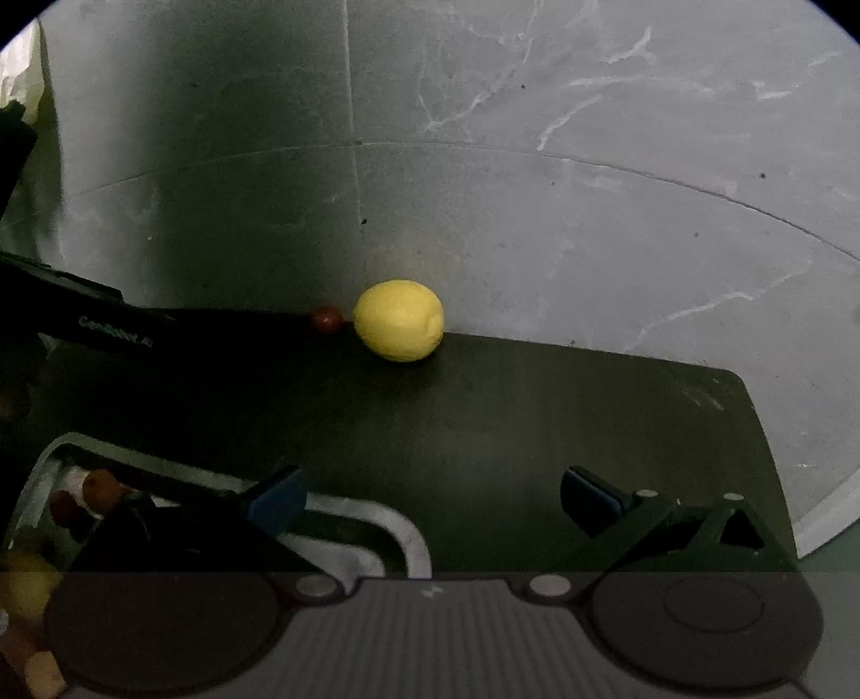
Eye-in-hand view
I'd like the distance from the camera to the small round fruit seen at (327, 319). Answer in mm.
273 mm.
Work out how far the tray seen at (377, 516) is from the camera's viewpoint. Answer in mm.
175 mm.
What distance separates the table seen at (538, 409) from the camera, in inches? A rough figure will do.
9 in.
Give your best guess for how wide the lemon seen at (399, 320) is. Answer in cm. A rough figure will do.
5 cm.
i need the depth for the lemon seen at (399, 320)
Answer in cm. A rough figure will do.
22 cm.
